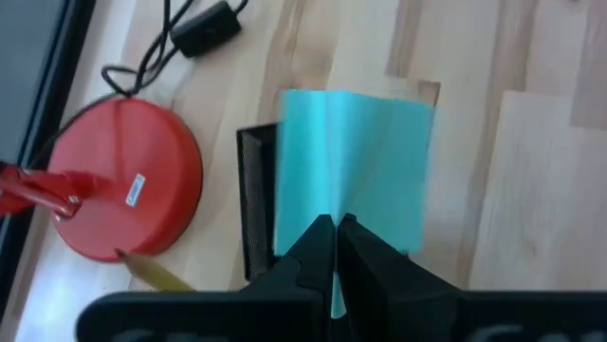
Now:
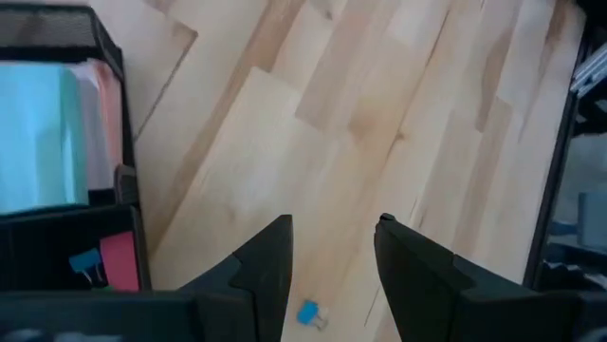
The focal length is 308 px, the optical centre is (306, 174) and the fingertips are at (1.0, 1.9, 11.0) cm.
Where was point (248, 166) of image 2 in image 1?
[532, 197]
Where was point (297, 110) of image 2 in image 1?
[572, 118]
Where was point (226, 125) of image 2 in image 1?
[496, 160]
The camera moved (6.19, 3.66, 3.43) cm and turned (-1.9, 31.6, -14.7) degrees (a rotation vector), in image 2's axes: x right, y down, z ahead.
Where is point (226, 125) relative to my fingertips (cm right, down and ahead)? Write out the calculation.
Same point in image 1: (496, 160)
Lens distortion: small
Corrected for the turn = (496, 160) rotated by (1.9, -31.6, 14.7) degrees = (307, 174)
Parallax in x = 307 − 226 = 81 px
Pixels from centre = 307 − 306 = 1 px
Depth = (focal length × move right − pixels from centre × move ahead) / parallax = (308 × 6.19 − 1 × 3.43) / 81 = (1906.52 − 3.43) / 81 = 1903.09 / 81 = 23.5 cm
Right of the camera = (x − centre x) × depth / focal length = (226 − 306) × 23.5 / 308 = -6.1 cm
Down from the camera = (y − centre y) × depth / focal length = (125 − 174) × 23.5 / 308 = -3.7 cm
From the fingertips = (right, down, depth) − fingertips = (-6.1, -3.7, 23.5) − (1.0, 1.9, 11.0) = (-7.1, -5.6, 12.5) cm
Would closing now pinch that exact spot? no
